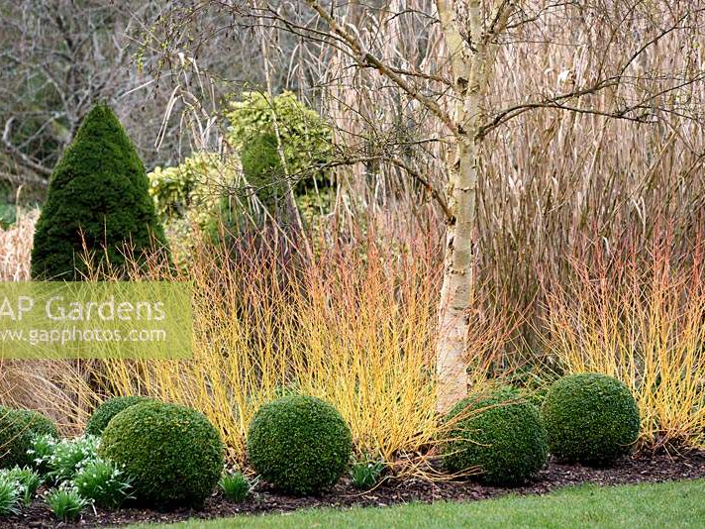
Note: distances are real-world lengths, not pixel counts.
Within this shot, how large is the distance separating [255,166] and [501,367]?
3.42m

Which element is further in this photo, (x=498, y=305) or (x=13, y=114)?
(x=13, y=114)

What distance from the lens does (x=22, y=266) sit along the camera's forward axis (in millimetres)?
17701

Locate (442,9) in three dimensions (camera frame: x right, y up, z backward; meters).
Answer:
(0.57, 1.62, -11.93)

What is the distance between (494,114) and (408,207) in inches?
84.9

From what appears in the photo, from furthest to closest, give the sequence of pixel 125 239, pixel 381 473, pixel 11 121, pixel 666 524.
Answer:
pixel 11 121 → pixel 125 239 → pixel 381 473 → pixel 666 524

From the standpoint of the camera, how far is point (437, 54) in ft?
51.2

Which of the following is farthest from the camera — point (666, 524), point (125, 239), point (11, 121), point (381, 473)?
point (11, 121)

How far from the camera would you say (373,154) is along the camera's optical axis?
482 inches

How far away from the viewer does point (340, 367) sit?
37.5 feet

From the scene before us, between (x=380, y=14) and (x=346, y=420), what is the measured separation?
18.4 ft

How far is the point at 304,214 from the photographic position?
1714 cm

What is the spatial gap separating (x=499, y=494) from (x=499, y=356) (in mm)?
3681

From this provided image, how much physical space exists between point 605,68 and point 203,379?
5.28m

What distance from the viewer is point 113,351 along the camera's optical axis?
41.8 feet

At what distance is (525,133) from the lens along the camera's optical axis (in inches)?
597

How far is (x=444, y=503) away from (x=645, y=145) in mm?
6615

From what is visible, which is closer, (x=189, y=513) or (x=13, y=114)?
(x=189, y=513)

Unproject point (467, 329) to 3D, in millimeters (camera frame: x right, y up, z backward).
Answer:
(721, -405, -11750)

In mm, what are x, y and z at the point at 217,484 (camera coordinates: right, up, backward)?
(-715, -1165, -9945)

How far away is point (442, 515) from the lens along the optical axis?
8.90 m

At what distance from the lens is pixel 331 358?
1154cm

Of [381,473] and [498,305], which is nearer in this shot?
[381,473]
